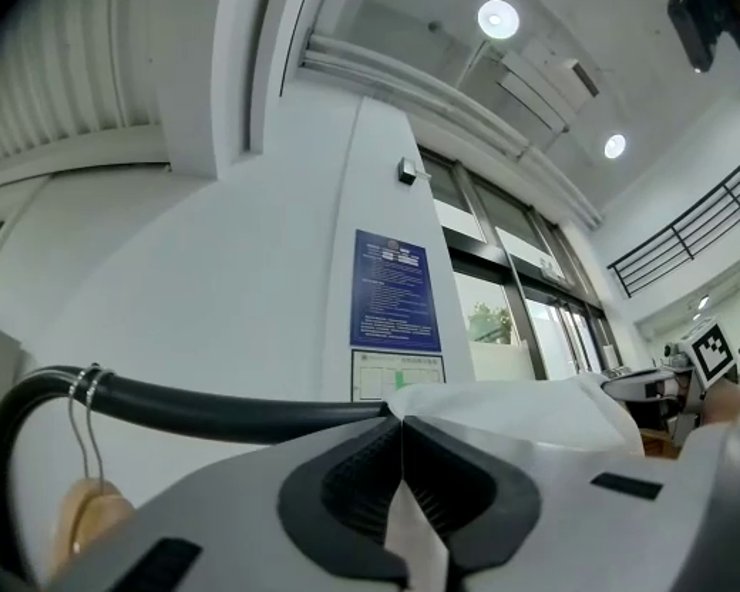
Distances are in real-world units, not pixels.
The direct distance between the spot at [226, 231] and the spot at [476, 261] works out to 1.5 metres.
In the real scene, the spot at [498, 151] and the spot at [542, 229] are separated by 1.5 metres, point to point.
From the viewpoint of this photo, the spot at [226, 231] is 0.7 metres away.
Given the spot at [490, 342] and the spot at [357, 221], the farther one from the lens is the spot at [490, 342].
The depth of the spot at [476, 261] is 1.5 metres.
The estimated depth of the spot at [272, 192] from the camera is 0.8 metres.
